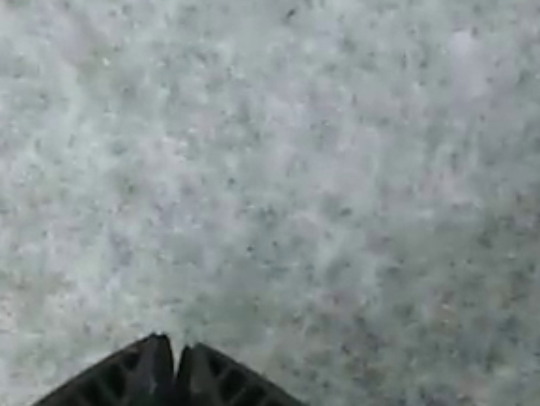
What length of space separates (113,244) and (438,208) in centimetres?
5.7

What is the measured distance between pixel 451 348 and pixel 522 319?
1.3 cm

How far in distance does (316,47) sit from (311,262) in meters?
0.038

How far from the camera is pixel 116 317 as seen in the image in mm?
143

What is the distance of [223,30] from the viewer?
5.91 inches

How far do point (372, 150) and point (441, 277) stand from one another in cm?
2.5

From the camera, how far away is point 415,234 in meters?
0.146

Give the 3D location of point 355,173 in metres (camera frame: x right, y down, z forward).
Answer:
(0.015, -0.005, 0.147)

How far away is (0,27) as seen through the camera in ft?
0.491

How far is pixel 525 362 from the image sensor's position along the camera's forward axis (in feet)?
0.472

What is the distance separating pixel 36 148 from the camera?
0.482ft

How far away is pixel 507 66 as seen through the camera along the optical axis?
0.150 metres

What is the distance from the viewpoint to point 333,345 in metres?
0.144

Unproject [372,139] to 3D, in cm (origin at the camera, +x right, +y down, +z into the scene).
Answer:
(1.8, -1.1, 14.8)

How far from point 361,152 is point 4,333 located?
6.9 centimetres

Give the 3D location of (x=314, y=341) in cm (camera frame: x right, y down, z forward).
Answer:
(0.8, 2.4, 14.4)

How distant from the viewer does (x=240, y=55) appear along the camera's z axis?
0.150 metres
